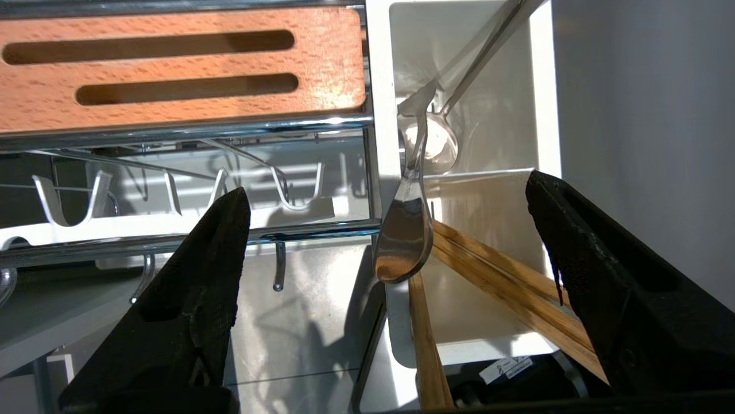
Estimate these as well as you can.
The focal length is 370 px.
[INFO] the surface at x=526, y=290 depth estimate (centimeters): 16
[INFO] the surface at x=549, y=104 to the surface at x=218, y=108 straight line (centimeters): 13
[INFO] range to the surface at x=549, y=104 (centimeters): 15
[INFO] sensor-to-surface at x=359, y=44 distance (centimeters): 15
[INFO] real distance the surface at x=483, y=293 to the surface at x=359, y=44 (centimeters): 13
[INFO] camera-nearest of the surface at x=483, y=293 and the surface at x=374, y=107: surface at x=374, y=107
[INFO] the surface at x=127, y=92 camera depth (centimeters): 16
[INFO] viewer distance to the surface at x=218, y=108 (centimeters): 16
